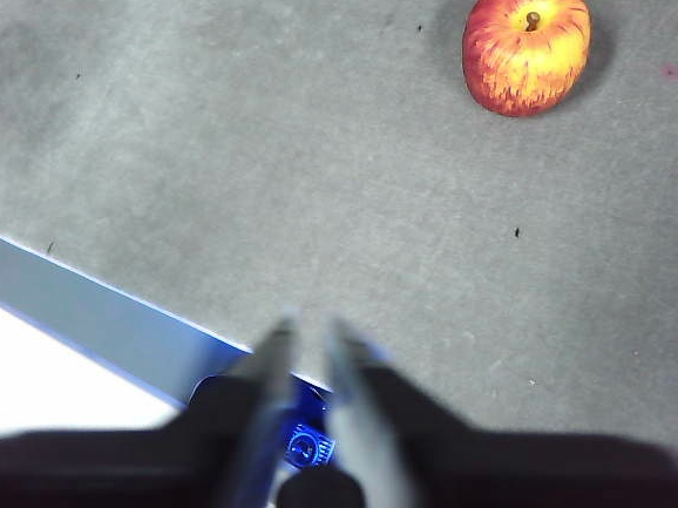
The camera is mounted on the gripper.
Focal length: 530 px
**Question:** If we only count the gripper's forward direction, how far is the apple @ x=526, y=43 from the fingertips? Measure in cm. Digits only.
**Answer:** 18.3

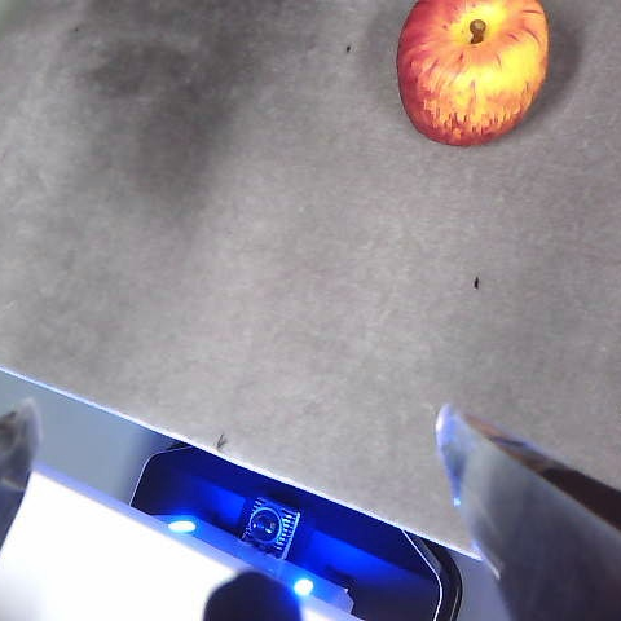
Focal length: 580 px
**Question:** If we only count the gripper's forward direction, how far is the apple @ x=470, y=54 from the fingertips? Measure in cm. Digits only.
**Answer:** 16.9

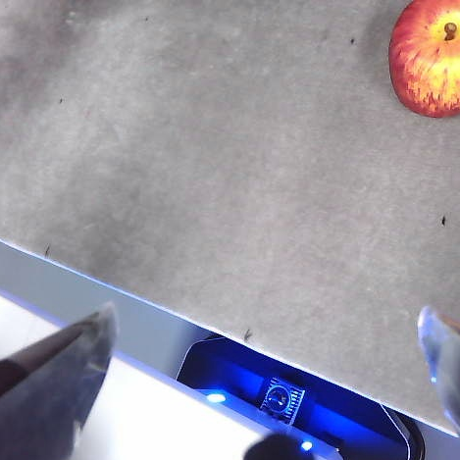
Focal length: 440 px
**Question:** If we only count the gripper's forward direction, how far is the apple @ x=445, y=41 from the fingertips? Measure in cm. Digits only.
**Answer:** 17.6

